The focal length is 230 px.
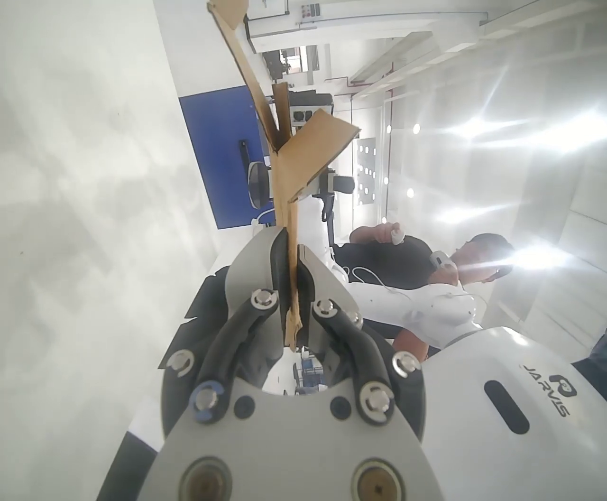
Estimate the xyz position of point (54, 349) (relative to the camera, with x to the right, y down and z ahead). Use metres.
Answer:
(-0.220, 0.091, 0.191)

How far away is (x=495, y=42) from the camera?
3483 mm

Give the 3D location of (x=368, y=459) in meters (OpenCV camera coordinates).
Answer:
(0.016, 0.045, 0.046)

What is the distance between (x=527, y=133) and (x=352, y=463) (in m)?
5.372

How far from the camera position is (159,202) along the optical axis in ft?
1.261

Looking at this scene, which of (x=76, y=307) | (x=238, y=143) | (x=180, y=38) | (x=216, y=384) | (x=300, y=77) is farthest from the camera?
(x=300, y=77)

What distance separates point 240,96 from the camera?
601mm

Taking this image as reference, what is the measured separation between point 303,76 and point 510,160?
5.518 m

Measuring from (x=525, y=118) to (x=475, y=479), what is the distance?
5.272 metres

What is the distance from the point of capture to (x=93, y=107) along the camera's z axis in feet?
0.857

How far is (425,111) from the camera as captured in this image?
5.239 metres

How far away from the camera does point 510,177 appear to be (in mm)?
3760

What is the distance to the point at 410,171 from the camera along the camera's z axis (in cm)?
601.5

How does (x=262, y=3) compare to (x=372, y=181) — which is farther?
(x=372, y=181)

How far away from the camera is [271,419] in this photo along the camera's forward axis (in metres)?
0.057

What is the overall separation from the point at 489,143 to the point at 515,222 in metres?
1.561

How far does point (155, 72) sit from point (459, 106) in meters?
6.006

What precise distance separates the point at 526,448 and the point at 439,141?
627.8cm

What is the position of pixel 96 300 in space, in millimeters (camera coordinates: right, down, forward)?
(-222, 56, 243)

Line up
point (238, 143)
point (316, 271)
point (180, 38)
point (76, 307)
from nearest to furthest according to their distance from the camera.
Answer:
point (316, 271)
point (76, 307)
point (238, 143)
point (180, 38)

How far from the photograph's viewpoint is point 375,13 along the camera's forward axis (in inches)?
161.96

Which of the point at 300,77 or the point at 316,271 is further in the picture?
the point at 300,77

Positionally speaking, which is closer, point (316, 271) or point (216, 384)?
point (216, 384)
